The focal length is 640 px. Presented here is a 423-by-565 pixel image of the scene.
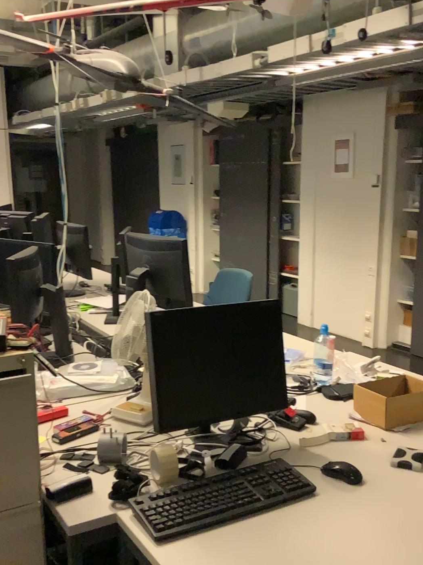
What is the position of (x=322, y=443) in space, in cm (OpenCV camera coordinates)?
(34, 49, 195)

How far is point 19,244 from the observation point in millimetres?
3310

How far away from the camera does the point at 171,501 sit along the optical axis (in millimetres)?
1539

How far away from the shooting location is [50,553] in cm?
166

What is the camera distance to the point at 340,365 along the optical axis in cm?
272

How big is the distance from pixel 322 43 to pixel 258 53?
2.28 feet

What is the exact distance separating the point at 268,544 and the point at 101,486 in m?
0.51

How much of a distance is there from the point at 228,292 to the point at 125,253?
2.46 ft

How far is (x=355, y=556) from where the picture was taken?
135cm

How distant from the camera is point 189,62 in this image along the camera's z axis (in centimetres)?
434

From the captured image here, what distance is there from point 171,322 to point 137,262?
133 centimetres

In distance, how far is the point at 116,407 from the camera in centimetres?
226

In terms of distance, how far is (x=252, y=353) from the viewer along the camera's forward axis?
6.39 feet

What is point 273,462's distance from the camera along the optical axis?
1.80 meters

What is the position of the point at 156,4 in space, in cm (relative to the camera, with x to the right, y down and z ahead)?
(-17, -83, 196)

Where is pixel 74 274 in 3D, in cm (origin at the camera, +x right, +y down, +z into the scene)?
(-88, -5, 415)
